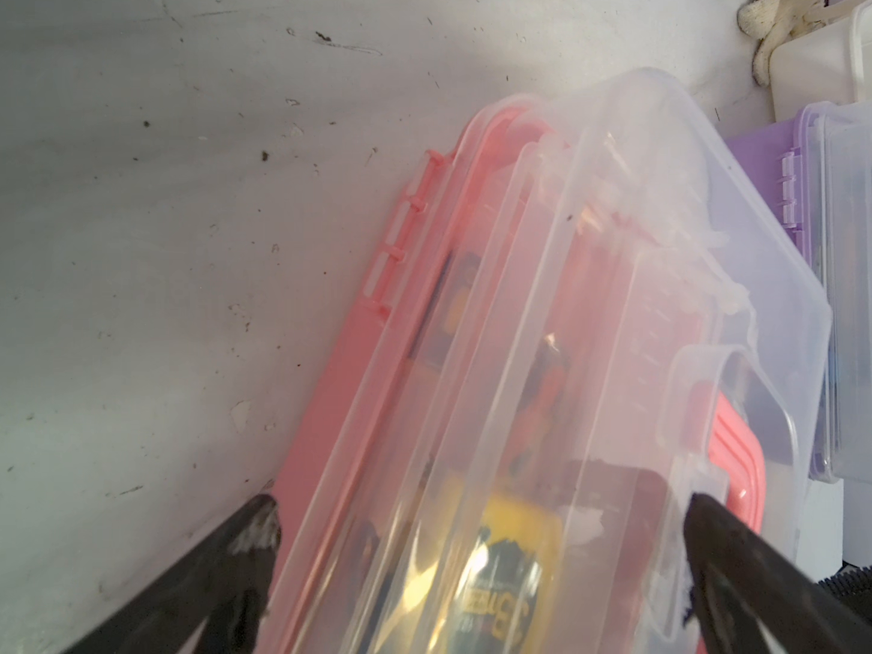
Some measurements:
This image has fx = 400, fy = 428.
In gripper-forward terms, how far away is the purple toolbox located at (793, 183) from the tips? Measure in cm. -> 23.5 cm
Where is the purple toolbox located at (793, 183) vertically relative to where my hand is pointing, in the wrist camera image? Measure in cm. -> 1.9 cm up
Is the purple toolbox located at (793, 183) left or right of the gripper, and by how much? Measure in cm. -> 22.5 cm right
